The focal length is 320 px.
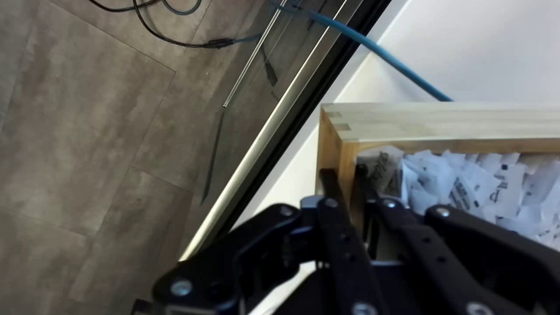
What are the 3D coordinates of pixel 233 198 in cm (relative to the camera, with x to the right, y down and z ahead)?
(-7.4, 6.2, 49.4)

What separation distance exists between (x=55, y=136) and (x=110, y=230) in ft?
1.614

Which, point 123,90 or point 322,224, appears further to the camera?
point 123,90

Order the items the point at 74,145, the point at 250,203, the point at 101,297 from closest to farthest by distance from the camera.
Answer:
the point at 250,203 < the point at 74,145 < the point at 101,297

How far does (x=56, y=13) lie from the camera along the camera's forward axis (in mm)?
1057

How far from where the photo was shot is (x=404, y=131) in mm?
161

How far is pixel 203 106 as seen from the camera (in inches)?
49.11

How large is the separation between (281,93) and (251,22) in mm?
787

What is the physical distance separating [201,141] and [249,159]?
35.65 inches

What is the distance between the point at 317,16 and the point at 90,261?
5.495 feet

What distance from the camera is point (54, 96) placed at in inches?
46.56

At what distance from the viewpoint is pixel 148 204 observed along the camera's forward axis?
1.445 meters

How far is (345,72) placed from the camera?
0.383 meters

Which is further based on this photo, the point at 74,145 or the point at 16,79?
the point at 74,145

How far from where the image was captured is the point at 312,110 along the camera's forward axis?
1.394 ft

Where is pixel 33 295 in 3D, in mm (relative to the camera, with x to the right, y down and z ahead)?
(-1269, 703, 1649)

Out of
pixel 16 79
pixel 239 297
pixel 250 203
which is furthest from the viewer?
pixel 16 79

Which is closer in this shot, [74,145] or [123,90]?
[123,90]

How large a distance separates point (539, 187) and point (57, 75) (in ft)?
4.568

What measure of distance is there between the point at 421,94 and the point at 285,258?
0.331m

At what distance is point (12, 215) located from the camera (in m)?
1.409

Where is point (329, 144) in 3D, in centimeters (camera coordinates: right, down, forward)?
(2.6, -0.7, 17.0)

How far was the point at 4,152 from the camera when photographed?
4.155ft
